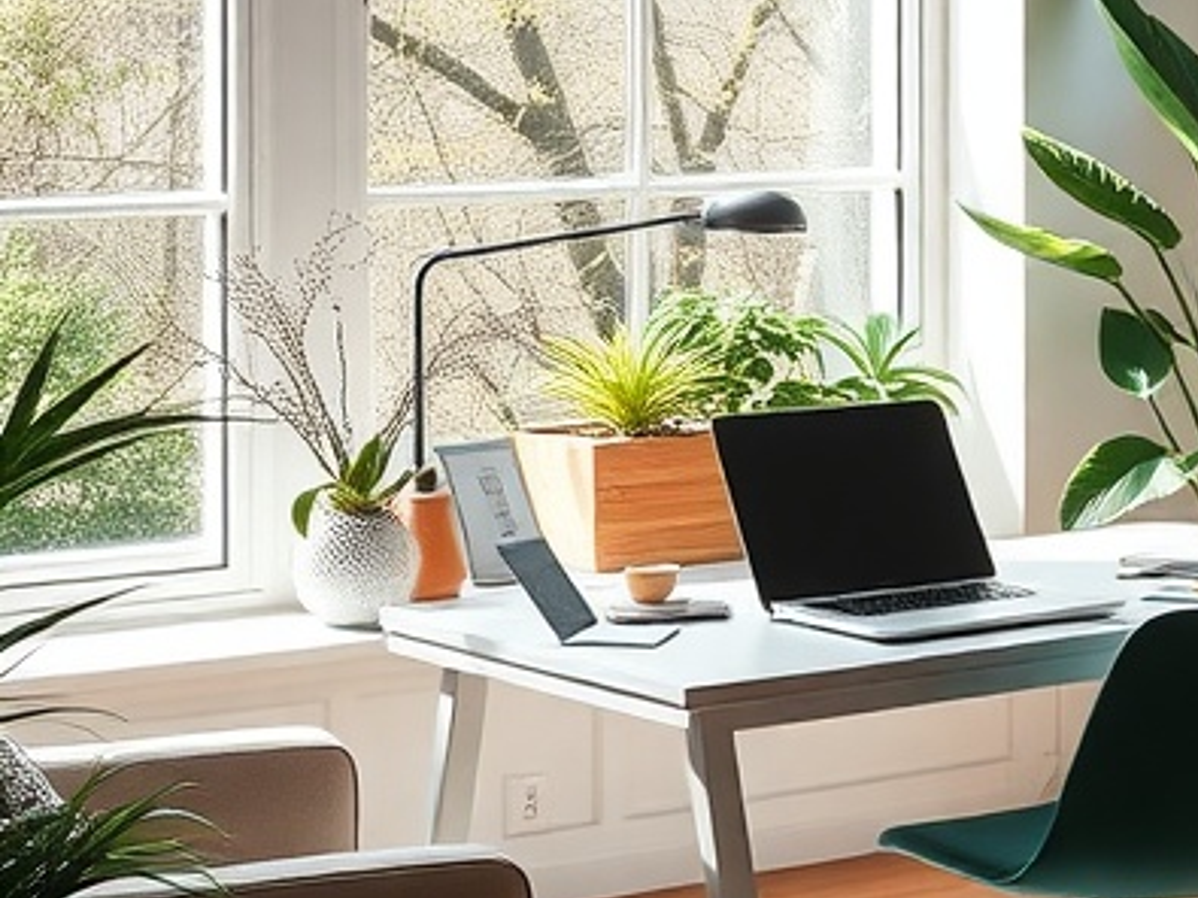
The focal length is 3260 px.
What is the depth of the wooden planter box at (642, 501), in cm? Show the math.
Edge pixels: (530, 501), (730, 501)
True span ≈ 31.9 cm
Span in the image = 730 - 530 = 200 px
Distance = focal length * true span / span in the image = 3260 * 31.9 / 200 = 520.0 cm
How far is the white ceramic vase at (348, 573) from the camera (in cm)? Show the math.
Edge pixels: (330, 499), (330, 628)
True span ≈ 20.2 cm
Span in the image = 628 - 499 = 129 px
Distance = focal length * true span / span in the image = 3260 * 20.2 / 129 = 510.5 cm
